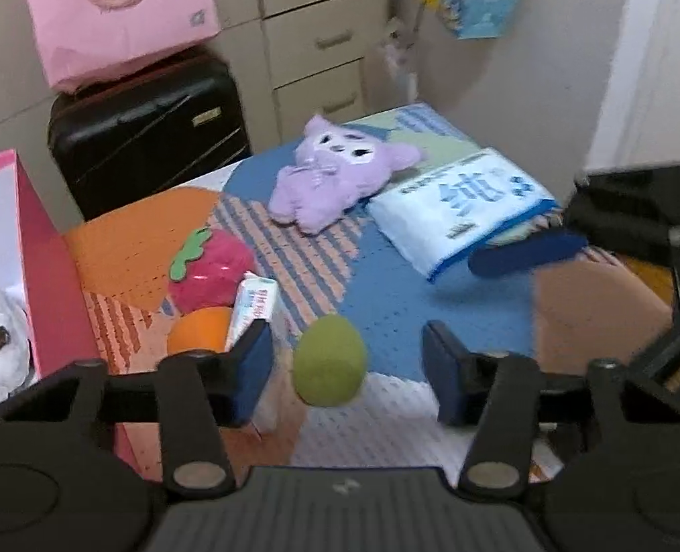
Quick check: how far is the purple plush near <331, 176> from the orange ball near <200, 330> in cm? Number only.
15
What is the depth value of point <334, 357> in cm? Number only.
26
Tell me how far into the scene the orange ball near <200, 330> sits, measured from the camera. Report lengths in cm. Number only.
27
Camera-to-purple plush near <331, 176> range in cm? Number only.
35
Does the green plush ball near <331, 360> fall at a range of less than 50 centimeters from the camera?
yes
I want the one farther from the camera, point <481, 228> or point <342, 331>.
point <481, 228>
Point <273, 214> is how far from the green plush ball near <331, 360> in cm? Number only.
14
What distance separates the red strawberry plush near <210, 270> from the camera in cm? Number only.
30
